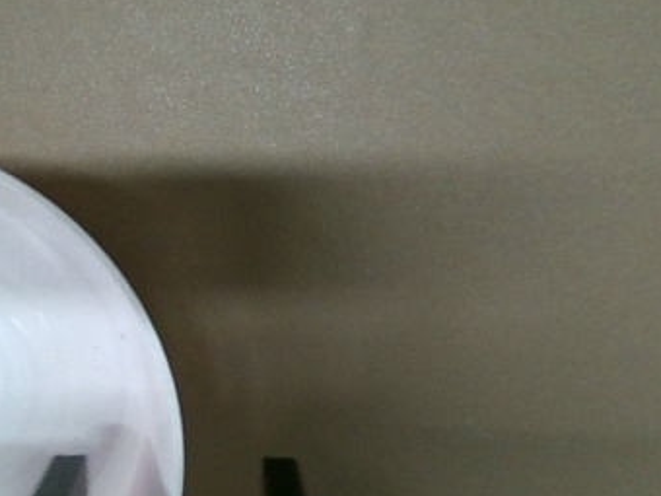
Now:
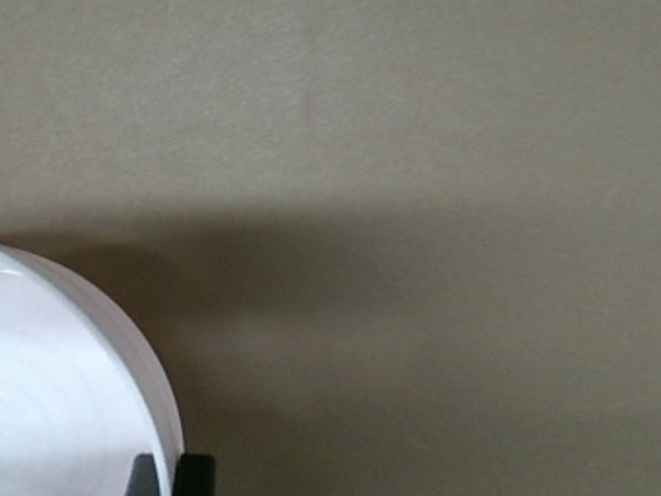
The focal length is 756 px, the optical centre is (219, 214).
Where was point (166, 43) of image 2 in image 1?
out of view
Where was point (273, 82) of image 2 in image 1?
[327, 6]
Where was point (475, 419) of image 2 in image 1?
[551, 406]
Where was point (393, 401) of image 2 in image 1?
[457, 385]
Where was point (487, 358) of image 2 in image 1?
[567, 337]
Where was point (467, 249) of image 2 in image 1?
[549, 209]
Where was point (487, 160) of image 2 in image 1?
[576, 104]
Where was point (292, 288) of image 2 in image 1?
[343, 251]
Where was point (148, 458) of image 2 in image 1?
on the gripper
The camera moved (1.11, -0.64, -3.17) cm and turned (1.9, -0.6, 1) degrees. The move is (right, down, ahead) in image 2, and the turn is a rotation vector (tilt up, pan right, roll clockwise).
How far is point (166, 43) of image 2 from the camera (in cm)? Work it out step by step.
In image 1: out of view, so can't triangulate
Estimated depth ≈ 20.4 cm
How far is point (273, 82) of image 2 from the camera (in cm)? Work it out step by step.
In image 1: (327, 6)
Lens distortion: small
With the camera's turn undone = (327, 6) rotated by (-1.9, 0.6, -1) degrees = (331, 31)
Disparity in x = 331 − 273 = 58 px
Pixels from centre = 331 − 219 = 112 px
Depth = (focal length × move right − pixels from centre × move ahead) / disparity = (756 × 1.11 − 112 × (-3.17)) / 58 = (839.16 − (-355.04)) / 58 = 1194.2 / 58 = 20.6 cm
